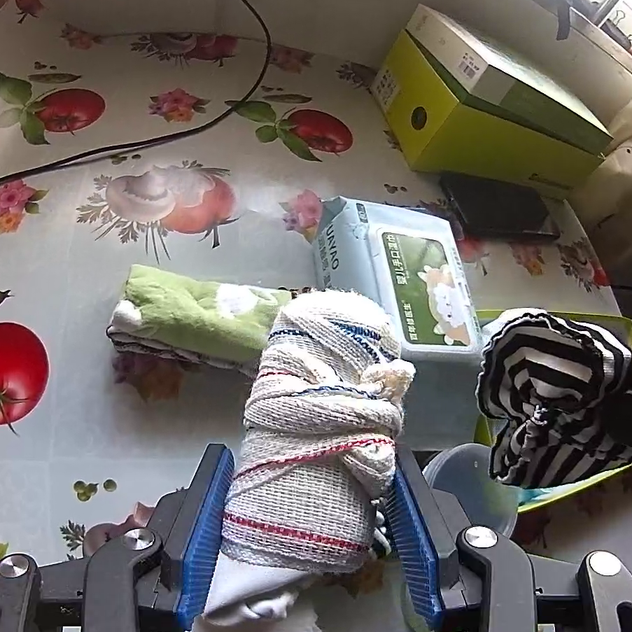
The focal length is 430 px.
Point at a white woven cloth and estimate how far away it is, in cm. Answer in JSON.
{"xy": [324, 412], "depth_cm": 10.2}
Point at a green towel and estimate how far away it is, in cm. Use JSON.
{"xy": [219, 320], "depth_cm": 23.8}
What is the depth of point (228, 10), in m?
0.370
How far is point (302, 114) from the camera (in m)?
0.396
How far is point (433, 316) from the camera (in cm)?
25.1
